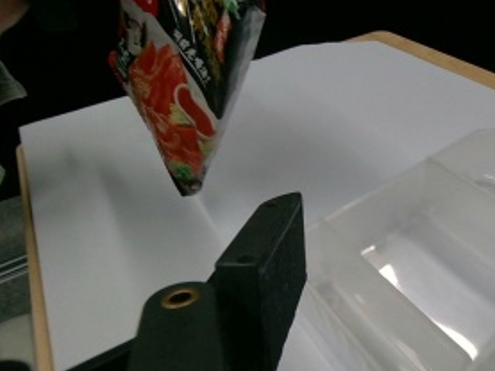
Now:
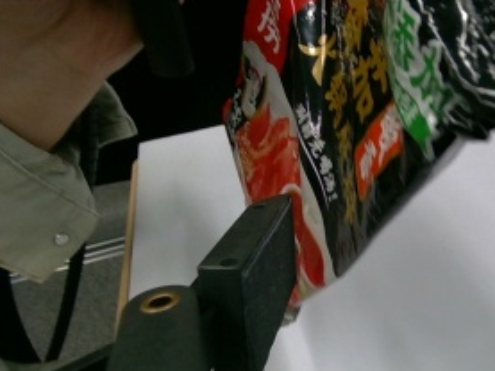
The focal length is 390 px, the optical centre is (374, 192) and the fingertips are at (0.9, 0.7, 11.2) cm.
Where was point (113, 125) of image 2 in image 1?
[2, 88]
